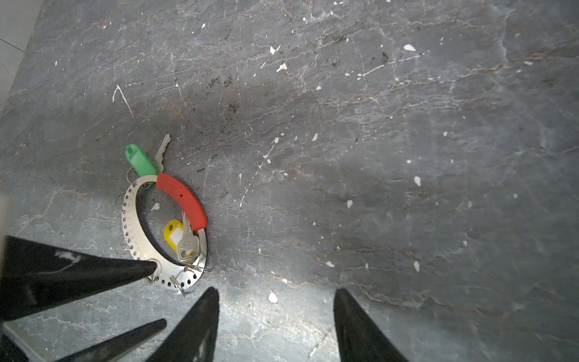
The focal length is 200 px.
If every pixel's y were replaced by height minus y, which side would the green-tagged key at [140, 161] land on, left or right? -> Left
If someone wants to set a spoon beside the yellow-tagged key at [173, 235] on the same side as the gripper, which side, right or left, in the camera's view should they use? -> Right
